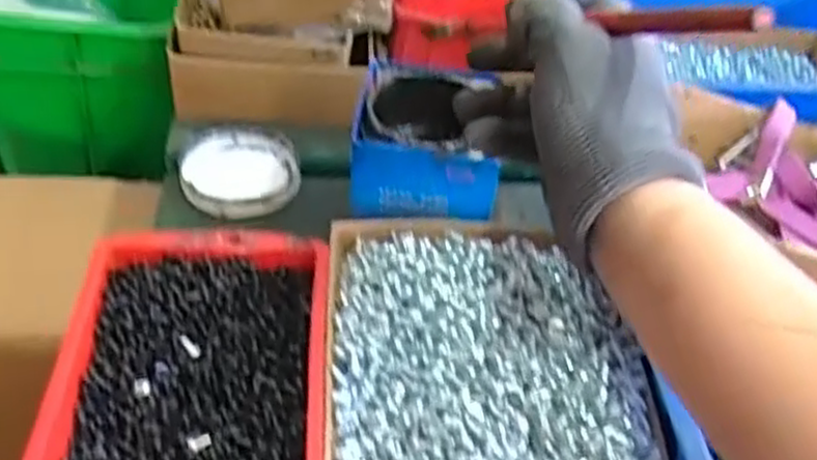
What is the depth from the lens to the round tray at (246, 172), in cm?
59.7
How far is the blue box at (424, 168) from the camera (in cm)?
52.2
